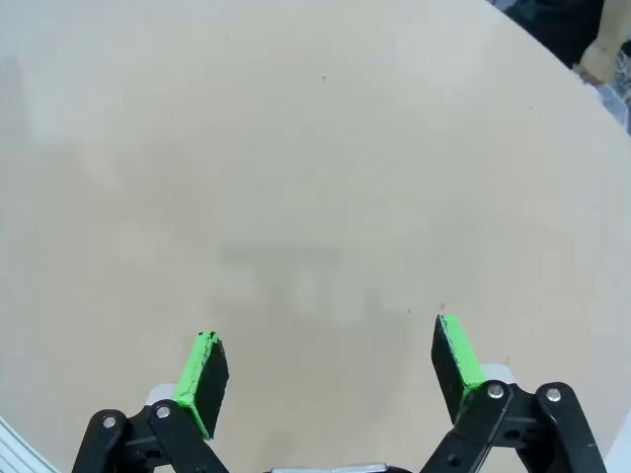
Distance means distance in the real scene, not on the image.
[request] Measure the straight-line distance from the spot at x=401, y=129 to the spot at x=284, y=383.
[reply] About 208 mm
[request] What is the distance between the camera and the spot at x=320, y=317?
[reply] About 247 mm
[request] How far away does the spot at x=482, y=217 sit from the point where this was shot?
[reply] About 274 mm
[request] From where this photo was taken, how far away is the spot at x=124, y=165?
[reply] About 243 mm
